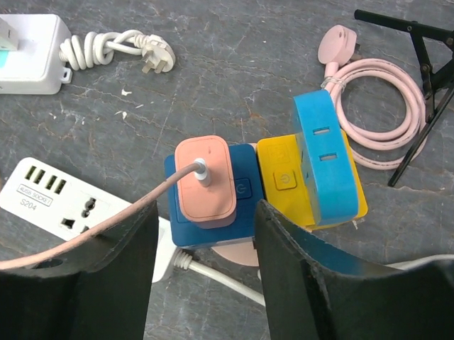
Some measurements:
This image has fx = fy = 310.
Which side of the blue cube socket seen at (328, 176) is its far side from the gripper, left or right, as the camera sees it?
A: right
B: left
A
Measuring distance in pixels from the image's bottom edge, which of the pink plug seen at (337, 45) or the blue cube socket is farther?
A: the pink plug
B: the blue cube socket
A
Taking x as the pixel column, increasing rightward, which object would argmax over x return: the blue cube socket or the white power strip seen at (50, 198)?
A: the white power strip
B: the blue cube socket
B
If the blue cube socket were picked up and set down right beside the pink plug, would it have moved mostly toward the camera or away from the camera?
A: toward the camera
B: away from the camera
B
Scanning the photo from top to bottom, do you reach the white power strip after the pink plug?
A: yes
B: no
A
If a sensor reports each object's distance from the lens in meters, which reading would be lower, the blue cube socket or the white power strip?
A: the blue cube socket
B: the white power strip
A
